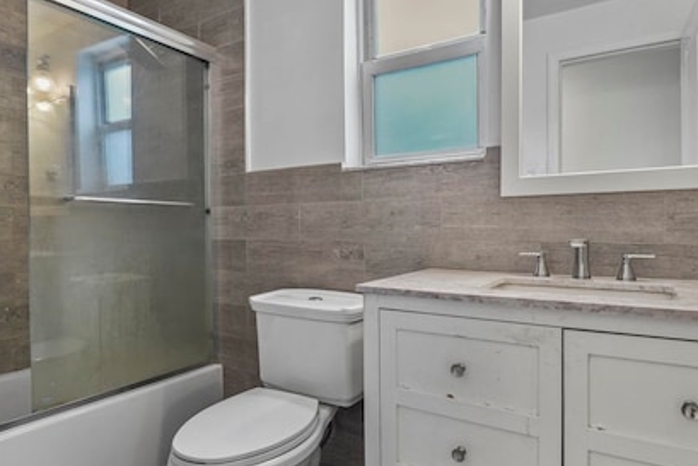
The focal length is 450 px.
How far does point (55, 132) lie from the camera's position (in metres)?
1.64

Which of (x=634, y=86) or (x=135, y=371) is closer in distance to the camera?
(x=634, y=86)

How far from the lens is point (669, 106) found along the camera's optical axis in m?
1.28

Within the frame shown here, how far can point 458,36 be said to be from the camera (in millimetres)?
1681

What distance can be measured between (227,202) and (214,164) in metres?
0.20

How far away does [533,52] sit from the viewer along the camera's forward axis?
1.45 meters

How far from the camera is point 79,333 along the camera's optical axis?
5.54 feet

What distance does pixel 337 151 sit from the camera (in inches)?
72.0

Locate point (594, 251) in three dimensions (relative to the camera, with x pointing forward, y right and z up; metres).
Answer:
(1.35, 0.73, -0.05)

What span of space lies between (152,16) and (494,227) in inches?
85.7

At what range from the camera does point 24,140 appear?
77.9 inches

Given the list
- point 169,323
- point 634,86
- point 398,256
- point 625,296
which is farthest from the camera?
point 169,323

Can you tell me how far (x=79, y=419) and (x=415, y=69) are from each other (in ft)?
5.92

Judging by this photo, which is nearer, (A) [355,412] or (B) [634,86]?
(B) [634,86]

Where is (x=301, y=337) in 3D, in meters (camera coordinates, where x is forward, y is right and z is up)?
(1.55, -0.17, -0.36)

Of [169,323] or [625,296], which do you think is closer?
[625,296]

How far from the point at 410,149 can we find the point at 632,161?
2.45 ft

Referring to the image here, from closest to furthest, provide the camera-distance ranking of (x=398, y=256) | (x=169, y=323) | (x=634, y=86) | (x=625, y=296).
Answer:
(x=625, y=296)
(x=634, y=86)
(x=398, y=256)
(x=169, y=323)

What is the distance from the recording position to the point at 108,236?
70.3 inches

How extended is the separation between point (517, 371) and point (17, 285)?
2154 mm

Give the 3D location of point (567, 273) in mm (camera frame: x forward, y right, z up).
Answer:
(1379, 660, -123)

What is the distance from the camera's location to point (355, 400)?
4.92ft

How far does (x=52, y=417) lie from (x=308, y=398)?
2.92ft
